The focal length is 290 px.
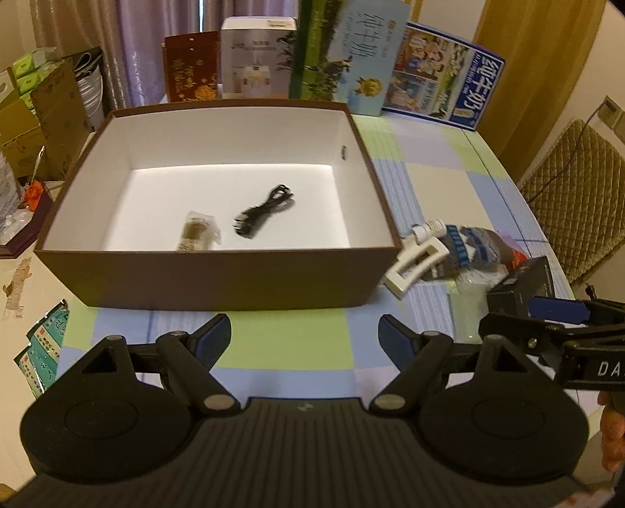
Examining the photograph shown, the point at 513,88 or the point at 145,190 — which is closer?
the point at 145,190

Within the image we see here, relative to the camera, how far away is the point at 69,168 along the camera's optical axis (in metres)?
0.81

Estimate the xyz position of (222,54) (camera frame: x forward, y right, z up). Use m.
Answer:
(0.424, -0.149, 0.349)

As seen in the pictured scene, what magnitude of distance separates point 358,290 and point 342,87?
426 millimetres

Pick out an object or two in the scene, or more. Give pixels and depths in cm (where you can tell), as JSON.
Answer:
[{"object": "small clear packet", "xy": [195, 231]}, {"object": "checked tablecloth", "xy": [281, 344], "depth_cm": 28.5}, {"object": "black cable", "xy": [263, 211]}, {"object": "brown box", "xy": [219, 279], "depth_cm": 24.0}]

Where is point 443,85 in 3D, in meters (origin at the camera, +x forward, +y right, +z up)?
(0.529, 0.312, 0.367)

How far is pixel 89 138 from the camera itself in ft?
3.14

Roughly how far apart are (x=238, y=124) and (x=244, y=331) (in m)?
0.27

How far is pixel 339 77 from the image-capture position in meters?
0.49

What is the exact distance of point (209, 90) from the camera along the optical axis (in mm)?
498

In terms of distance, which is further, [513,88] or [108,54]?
[108,54]

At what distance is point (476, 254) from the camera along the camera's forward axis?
32.3cm

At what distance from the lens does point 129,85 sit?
3.774 ft

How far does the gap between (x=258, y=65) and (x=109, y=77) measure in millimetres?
1194

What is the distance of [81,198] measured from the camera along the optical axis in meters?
0.26

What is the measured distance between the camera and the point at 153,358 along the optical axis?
8.6cm

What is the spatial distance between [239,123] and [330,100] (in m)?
0.25

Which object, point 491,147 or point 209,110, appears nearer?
point 209,110
